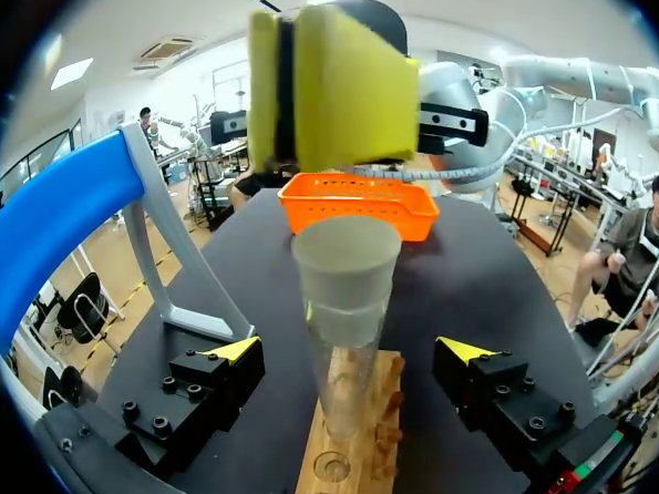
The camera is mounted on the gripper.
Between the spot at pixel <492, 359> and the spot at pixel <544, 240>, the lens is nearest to the spot at pixel <492, 359>.
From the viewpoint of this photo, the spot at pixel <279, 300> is 33.3 centimeters away.
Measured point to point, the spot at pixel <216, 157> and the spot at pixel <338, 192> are 147.9 centimeters apart.
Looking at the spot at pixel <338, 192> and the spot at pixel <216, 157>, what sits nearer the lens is the spot at pixel <338, 192>.
